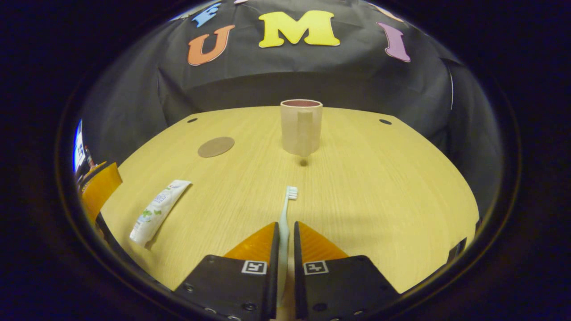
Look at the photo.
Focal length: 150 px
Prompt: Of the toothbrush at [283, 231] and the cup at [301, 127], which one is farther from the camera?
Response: The cup.

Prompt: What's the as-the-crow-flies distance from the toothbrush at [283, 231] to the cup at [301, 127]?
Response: 15.6 centimeters.

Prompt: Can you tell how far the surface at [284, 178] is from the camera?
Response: 21.6 centimeters.

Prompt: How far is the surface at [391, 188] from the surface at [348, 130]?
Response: 22.7 centimeters.

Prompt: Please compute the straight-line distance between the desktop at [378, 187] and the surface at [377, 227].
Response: 7.8 centimeters.

